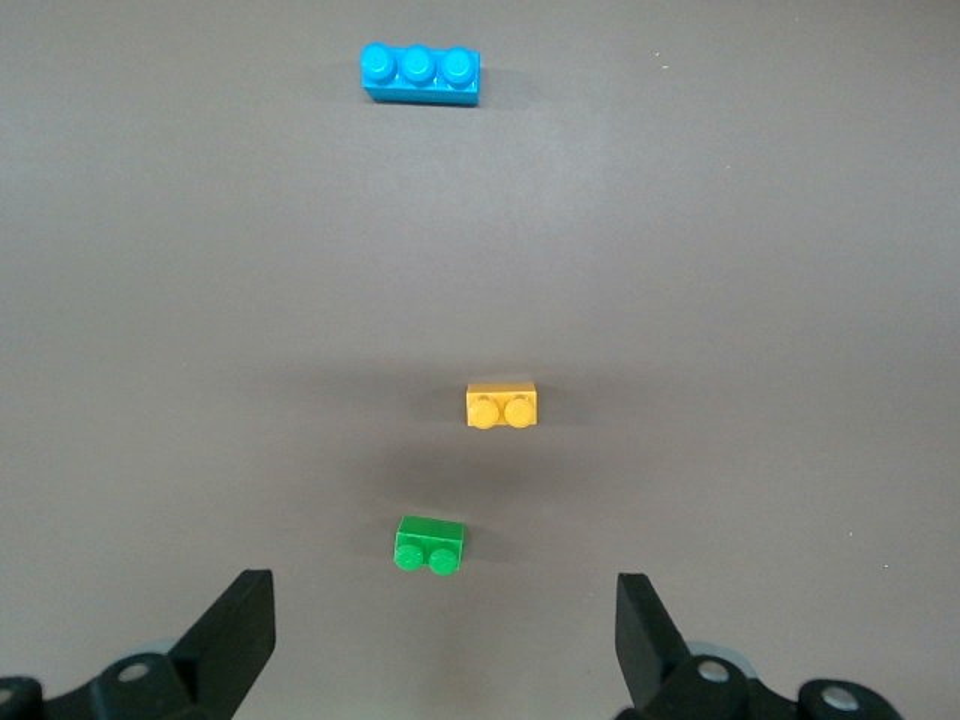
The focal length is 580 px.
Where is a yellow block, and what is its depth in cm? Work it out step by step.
Pixel: (498, 404)
Endpoints: (467, 405), (536, 405)
Apparent span = 536 - 467 = 69 px
Real span ≈ 6.1 cm
Depth = focal length * real span / apparent span = 580 * 6.1 / 69 = 51.3 cm
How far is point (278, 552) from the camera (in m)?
0.584
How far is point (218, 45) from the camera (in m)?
0.495
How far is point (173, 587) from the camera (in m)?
0.593
